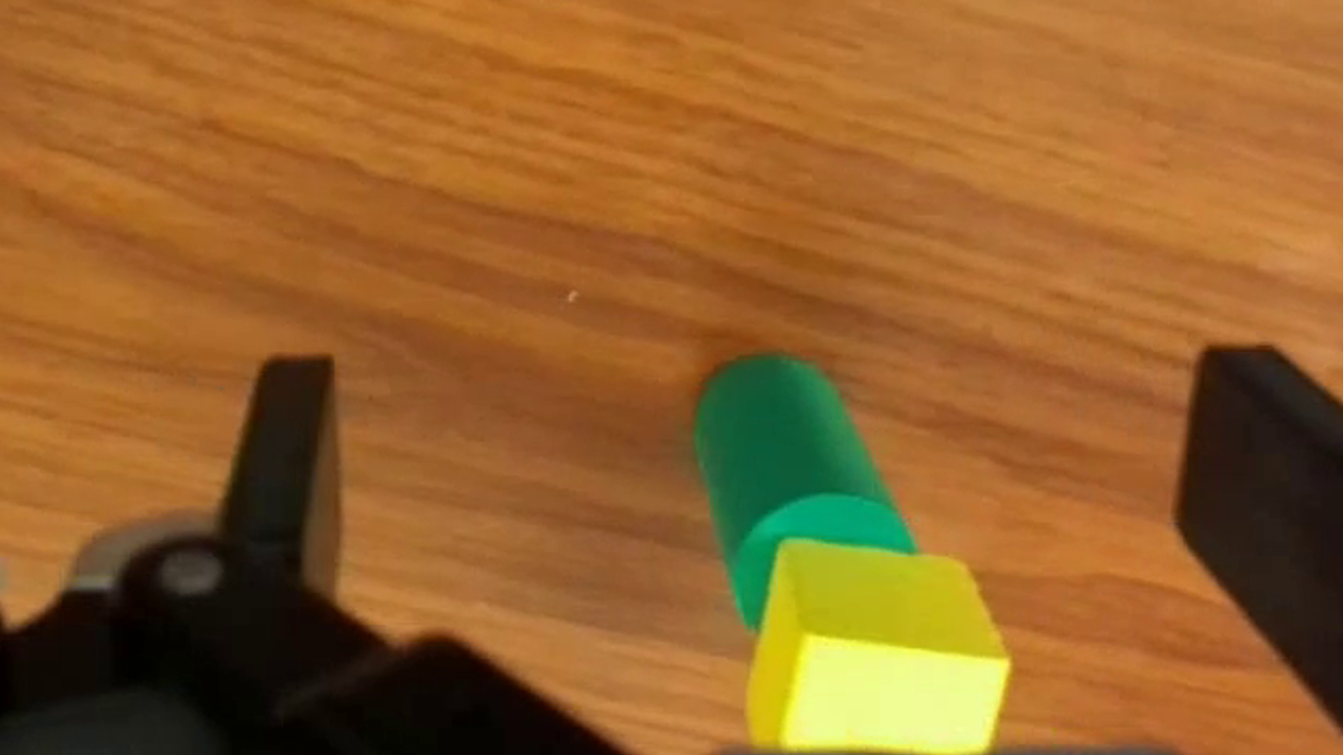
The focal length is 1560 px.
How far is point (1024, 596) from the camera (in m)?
0.321
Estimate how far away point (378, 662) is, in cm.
9.6
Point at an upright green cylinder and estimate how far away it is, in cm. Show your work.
Location: (783, 448)
Opposite edges: (711, 511), (860, 437)
Apparent span = √((860 − 711)² + (511 − 437)²) = 166 px
True span ≈ 2.9 cm
Depth = focal length × true span ÷ apparent span = 1560 × 2.9 ÷ 166 = 27.3 cm
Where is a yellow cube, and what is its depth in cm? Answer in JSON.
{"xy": [890, 662], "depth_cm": 22.1}
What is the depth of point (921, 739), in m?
0.224
